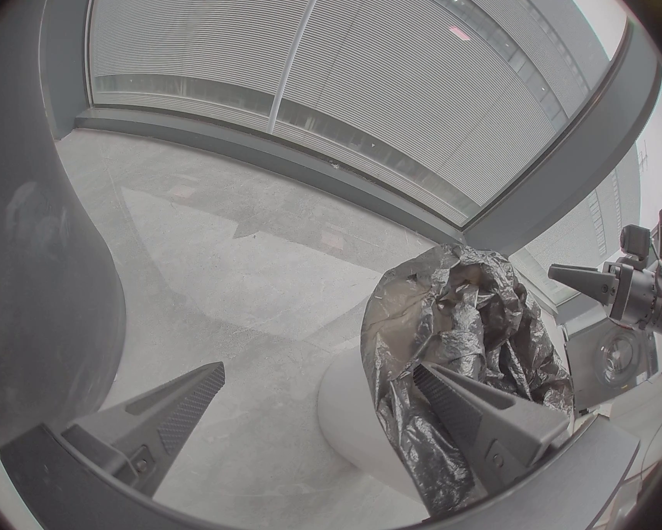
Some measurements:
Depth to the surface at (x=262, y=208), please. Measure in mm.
About 398 mm
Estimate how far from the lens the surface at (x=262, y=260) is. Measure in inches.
About 13.3 in
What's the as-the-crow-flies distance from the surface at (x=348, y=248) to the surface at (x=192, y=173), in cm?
About 39.8 cm
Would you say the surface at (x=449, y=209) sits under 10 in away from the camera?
No
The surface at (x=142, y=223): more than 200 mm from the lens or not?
Yes
